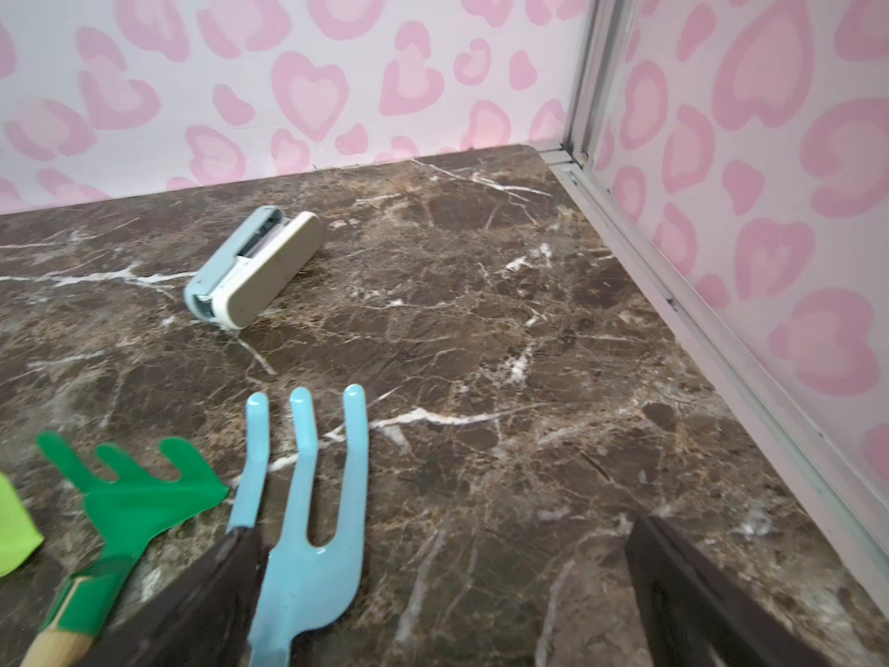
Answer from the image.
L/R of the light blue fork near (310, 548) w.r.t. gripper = left
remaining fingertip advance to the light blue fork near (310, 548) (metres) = 0.044
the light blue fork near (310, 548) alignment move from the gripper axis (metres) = 0.060 to the left; 0.062 down
